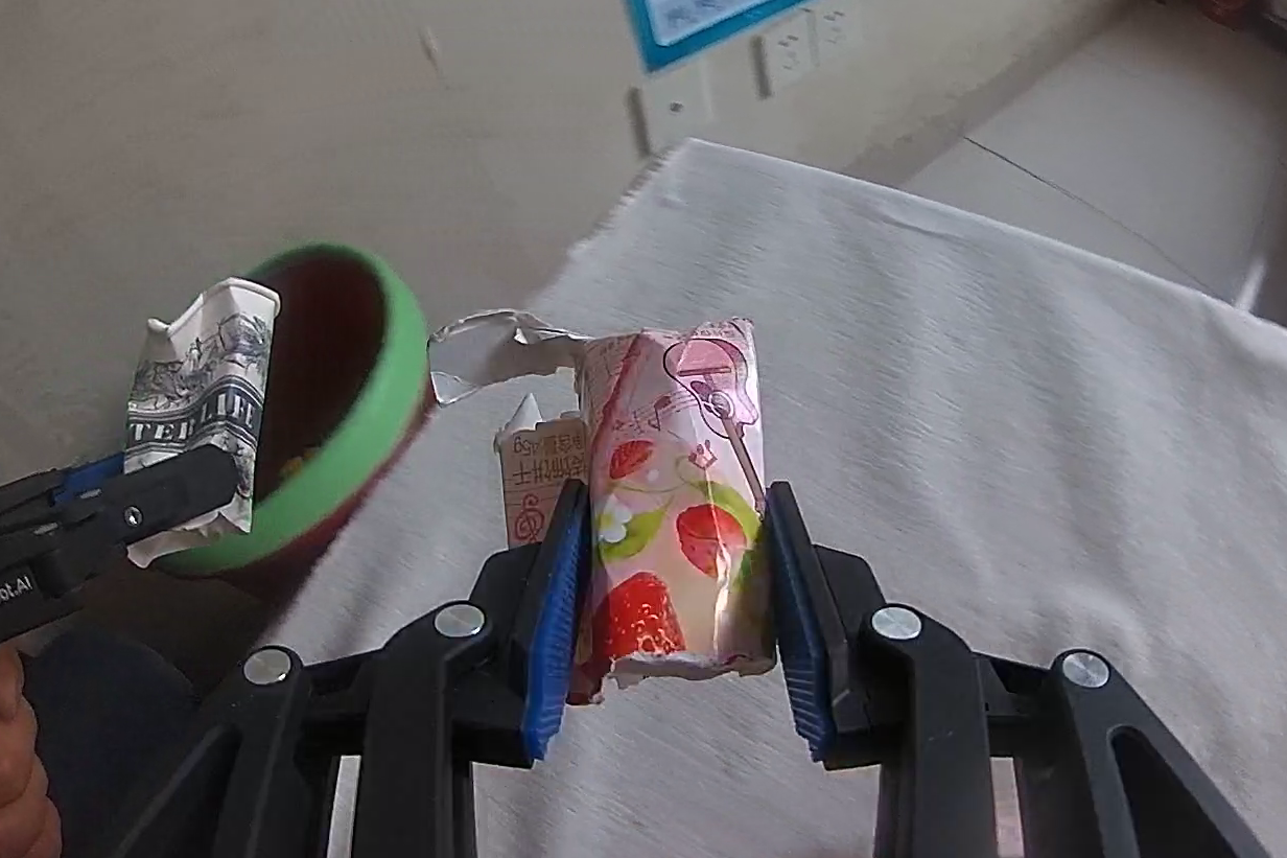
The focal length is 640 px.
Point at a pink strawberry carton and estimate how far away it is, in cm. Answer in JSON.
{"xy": [680, 586], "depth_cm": 9.4}
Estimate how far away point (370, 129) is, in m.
0.485
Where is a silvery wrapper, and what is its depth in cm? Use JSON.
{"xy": [199, 383], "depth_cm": 16.7}
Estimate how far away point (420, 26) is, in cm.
45.9
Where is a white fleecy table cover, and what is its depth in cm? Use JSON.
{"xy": [1057, 449], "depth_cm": 25.3}
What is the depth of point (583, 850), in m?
0.189
